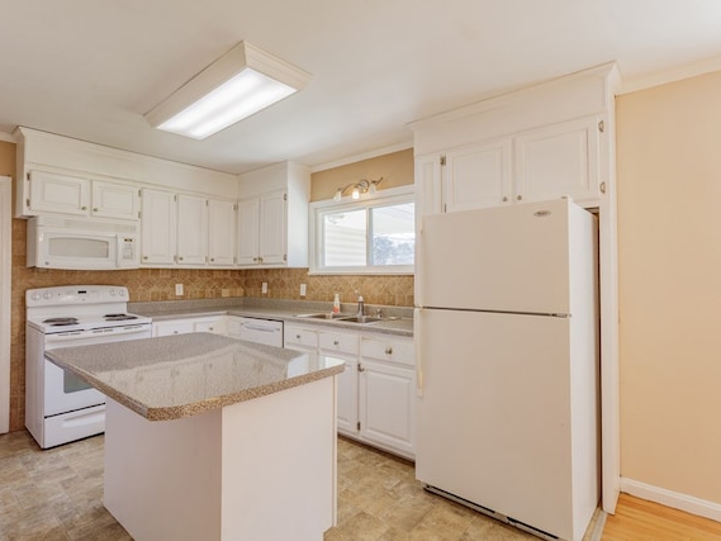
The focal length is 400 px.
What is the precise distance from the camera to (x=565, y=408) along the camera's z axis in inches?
73.6

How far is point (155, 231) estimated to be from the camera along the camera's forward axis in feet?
12.4

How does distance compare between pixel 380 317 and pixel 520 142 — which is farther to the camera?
pixel 380 317

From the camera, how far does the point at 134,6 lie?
65.8 inches

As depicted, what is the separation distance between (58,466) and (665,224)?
4.06 m

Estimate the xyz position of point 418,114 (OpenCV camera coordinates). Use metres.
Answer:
(0.40, -1.08, 2.76)

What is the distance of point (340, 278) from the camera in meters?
3.88

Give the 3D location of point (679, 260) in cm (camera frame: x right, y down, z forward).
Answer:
(177, -6, 224)

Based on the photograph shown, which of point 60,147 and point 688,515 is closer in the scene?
point 688,515

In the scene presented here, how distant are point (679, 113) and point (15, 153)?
4692mm

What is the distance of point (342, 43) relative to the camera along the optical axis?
1.94 meters

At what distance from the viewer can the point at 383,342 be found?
9.22 feet

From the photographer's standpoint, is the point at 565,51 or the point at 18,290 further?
the point at 18,290

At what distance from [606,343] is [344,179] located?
2583 millimetres

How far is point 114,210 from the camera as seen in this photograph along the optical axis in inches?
137

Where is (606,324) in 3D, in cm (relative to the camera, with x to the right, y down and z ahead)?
(136, 30, 223)

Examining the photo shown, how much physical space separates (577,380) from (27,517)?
293 centimetres

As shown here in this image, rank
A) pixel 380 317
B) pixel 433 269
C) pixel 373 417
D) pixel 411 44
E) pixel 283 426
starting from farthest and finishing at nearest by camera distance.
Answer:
pixel 380 317 > pixel 373 417 > pixel 433 269 > pixel 411 44 > pixel 283 426

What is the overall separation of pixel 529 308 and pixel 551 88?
1310 mm

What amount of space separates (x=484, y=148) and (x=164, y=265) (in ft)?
10.2

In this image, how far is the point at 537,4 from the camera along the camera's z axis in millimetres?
1674

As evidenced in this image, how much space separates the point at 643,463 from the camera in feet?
7.64

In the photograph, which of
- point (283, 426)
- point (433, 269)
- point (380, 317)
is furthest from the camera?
point (380, 317)
